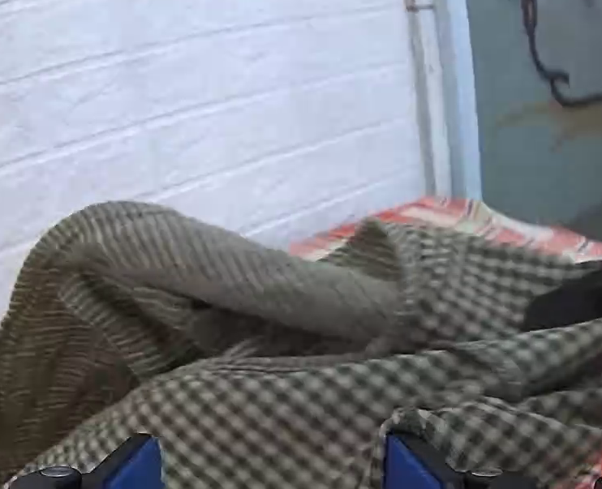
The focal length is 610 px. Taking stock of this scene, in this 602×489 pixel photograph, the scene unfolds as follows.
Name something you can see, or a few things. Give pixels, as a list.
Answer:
- green-and-cream checked garment (290, 381)

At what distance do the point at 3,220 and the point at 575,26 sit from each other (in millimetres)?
978

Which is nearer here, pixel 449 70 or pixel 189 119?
pixel 189 119

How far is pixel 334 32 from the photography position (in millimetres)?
695

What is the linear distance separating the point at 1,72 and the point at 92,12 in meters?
0.105

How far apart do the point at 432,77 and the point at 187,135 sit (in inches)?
13.66

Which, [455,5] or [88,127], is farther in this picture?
[455,5]

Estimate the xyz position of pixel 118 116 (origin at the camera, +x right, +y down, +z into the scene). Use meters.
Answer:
(-0.176, -0.127, 0.560)

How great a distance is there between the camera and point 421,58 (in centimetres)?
76.0

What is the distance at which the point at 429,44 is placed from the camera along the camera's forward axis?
75.0cm

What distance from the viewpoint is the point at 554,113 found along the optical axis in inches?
38.35

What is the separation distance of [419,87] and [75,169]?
1.515 feet

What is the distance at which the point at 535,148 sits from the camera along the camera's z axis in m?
0.951

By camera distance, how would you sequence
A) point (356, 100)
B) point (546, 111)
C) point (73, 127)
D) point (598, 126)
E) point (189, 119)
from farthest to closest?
point (598, 126), point (546, 111), point (356, 100), point (189, 119), point (73, 127)

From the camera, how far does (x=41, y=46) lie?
0.500 m

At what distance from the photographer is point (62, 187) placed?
0.541 meters

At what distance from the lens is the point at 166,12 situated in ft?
1.857

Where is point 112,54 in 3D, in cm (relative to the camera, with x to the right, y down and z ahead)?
(-17.9, -18.6, 54.4)
